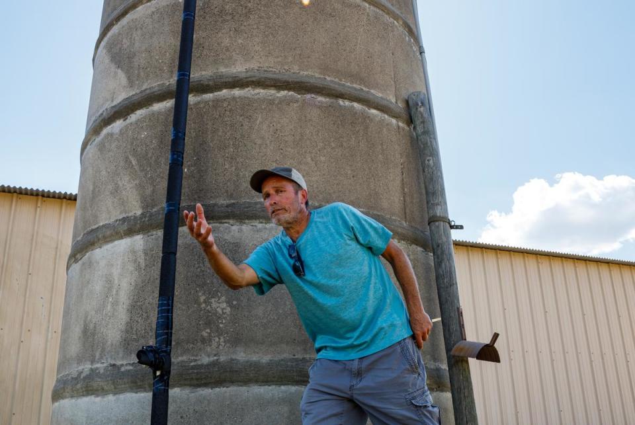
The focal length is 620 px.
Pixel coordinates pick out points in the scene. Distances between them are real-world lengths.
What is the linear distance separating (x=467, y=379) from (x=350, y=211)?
1766mm

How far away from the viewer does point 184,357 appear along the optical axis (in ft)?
11.8

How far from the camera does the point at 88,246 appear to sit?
14.2 feet

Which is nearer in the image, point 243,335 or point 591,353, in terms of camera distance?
point 243,335

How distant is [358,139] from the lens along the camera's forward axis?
4.28 meters

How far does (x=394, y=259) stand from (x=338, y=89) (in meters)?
1.69

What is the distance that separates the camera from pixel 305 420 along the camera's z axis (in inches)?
110

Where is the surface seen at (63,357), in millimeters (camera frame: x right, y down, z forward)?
(-1748, 1003, 4305)

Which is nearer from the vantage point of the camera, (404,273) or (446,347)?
(404,273)

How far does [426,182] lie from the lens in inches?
182

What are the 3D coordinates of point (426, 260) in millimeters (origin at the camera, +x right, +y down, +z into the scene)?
(782, 340, 4461)

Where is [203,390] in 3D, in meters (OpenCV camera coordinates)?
(-0.64, 1.00, 3.50)

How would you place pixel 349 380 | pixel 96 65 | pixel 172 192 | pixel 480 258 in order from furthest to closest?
pixel 480 258 > pixel 96 65 > pixel 172 192 > pixel 349 380

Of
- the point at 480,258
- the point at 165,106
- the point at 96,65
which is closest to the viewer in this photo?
the point at 165,106

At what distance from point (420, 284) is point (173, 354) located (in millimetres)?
1702

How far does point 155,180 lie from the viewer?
160 inches

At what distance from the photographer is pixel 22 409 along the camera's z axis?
33.1ft

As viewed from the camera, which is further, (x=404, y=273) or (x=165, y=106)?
(x=165, y=106)

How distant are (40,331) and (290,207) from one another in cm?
887

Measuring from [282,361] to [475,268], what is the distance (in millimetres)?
10270

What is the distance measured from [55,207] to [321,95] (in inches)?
333

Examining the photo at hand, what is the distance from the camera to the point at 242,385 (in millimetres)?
3508

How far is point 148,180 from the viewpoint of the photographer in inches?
161
